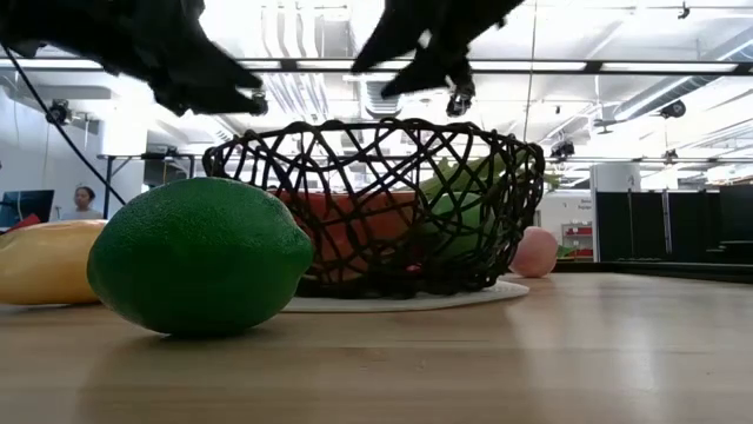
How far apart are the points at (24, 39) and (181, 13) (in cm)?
15.6
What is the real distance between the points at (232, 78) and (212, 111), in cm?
9.6
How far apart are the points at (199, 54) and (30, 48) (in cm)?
16.4
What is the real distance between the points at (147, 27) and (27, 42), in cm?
15.7
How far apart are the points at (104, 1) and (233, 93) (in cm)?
13.4
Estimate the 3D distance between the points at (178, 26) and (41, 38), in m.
0.139
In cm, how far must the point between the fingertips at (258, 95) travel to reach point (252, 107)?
3.7
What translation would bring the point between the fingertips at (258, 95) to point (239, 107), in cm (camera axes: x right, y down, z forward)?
-3.0, 0.4, 2.9
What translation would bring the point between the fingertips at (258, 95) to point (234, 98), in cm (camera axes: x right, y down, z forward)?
-3.6, -0.6, 2.9
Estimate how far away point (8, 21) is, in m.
0.329
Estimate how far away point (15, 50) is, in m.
0.340
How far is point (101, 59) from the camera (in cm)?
35.0
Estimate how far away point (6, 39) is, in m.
0.330
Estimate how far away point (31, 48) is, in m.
0.356
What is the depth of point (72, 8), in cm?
33.2
